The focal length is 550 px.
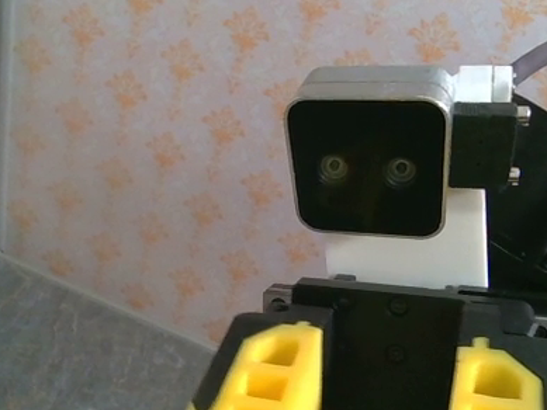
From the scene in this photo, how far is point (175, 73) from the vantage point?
73.2 cm

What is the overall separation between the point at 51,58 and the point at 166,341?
41.7 centimetres

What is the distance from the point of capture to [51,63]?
0.783 metres

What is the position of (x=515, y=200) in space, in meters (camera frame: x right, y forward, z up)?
(0.095, 0.213, 0.002)

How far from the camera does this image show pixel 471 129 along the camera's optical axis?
0.139 meters

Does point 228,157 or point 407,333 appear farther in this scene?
point 228,157

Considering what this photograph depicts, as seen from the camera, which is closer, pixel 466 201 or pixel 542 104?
pixel 466 201

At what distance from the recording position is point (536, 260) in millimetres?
216

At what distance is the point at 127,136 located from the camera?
78.5cm

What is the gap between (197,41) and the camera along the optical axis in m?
0.709

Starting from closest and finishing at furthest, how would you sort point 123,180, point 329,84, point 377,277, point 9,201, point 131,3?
point 329,84
point 377,277
point 131,3
point 123,180
point 9,201

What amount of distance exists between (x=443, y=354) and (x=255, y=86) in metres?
0.584

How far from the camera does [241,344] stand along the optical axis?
0.146 metres

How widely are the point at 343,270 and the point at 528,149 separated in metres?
0.093

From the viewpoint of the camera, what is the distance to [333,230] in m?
0.165

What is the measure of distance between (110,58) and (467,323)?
0.702 metres

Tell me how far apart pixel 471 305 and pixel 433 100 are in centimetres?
5.8

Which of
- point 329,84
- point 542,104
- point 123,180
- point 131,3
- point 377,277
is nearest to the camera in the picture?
point 329,84

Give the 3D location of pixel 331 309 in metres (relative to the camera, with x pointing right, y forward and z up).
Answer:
(0.018, 0.165, -0.032)

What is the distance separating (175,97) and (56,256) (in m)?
0.346

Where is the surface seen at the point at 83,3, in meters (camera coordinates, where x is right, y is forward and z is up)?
(-0.242, 0.739, 0.257)

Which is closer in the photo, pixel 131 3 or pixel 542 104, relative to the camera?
pixel 542 104

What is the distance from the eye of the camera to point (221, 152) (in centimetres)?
74.8
